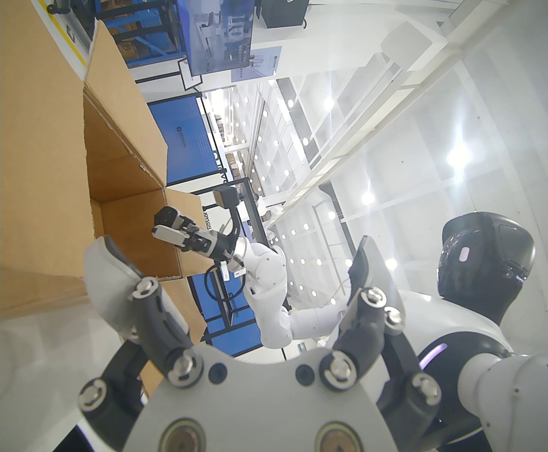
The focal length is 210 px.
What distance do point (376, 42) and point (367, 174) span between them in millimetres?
2888

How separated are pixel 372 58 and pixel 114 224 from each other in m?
5.684

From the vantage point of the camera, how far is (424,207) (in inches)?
187.69

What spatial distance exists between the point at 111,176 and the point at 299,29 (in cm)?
412.4

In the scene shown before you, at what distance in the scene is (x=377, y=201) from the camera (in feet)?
17.785

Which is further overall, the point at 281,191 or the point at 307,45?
the point at 281,191

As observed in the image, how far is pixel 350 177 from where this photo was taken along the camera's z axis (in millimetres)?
5856

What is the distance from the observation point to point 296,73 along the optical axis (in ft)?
12.123

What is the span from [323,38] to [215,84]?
6.387ft

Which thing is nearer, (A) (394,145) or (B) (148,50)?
(B) (148,50)

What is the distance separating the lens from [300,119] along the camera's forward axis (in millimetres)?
5264

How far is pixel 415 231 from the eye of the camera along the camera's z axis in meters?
5.029

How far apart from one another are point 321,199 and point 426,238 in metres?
2.894

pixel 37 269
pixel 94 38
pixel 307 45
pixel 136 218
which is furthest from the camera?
pixel 307 45

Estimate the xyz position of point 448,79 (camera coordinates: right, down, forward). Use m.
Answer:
(4.023, -3.232, 4.020)

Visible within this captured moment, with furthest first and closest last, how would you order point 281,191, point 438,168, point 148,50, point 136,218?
point 281,191
point 438,168
point 148,50
point 136,218

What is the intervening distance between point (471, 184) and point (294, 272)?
5245mm

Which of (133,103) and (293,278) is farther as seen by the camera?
(293,278)

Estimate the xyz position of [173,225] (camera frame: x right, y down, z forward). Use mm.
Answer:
(-180, -9, 414)

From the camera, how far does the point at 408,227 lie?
16.904 ft

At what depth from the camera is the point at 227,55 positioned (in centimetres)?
246.0

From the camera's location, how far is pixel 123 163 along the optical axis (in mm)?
376

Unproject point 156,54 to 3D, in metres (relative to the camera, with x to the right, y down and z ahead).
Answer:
(-1.414, -2.340, 2.584)
